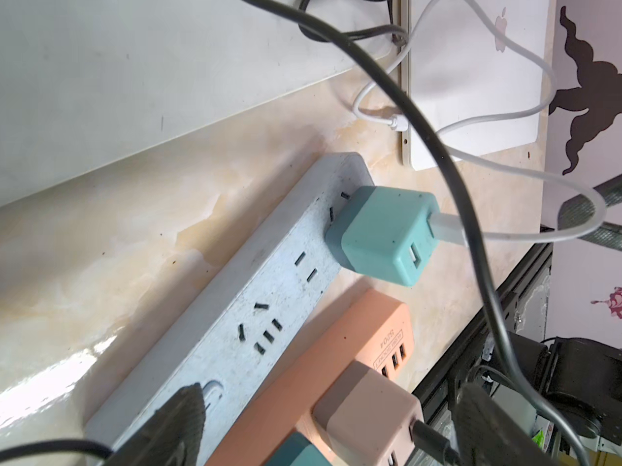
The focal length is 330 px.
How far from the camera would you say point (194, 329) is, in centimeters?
14.5 centimeters

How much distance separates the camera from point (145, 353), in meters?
0.152 meters

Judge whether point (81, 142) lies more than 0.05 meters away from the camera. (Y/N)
Y

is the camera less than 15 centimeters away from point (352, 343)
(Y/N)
N

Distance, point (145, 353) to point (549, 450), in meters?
0.524 meters

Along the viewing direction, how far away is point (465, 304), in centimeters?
38.9 centimeters

